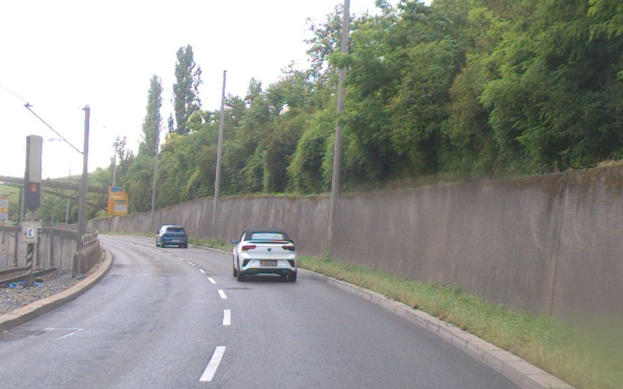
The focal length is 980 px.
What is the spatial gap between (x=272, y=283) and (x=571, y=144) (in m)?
10.7

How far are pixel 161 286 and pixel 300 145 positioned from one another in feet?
67.6

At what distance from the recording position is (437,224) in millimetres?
22978

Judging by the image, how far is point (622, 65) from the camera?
16466 millimetres

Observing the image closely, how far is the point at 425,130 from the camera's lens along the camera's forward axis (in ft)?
92.5

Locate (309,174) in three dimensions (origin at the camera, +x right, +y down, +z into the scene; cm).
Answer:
(-9, -98, 5019)

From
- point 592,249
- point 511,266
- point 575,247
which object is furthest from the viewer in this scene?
point 511,266

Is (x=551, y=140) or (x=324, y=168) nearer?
(x=551, y=140)

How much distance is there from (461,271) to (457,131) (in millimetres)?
6966

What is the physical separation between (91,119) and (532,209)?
82.9 feet

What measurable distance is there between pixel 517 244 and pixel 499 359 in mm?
5481

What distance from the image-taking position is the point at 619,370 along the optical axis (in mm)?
8861

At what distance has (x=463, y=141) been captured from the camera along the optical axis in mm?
26608

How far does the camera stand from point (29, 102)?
37378mm

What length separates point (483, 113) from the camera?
2376cm

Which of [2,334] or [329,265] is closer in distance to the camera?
[2,334]

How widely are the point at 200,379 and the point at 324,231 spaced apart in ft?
94.4

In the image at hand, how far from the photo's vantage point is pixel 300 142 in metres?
45.8

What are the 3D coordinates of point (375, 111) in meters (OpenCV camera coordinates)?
(2.22, -2.73, 33.93)

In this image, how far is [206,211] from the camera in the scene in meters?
75.3

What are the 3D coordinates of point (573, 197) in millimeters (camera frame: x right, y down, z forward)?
(3783, 37, 14007)

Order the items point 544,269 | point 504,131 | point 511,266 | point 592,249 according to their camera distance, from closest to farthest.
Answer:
point 592,249, point 544,269, point 511,266, point 504,131

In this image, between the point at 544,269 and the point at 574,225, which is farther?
the point at 544,269
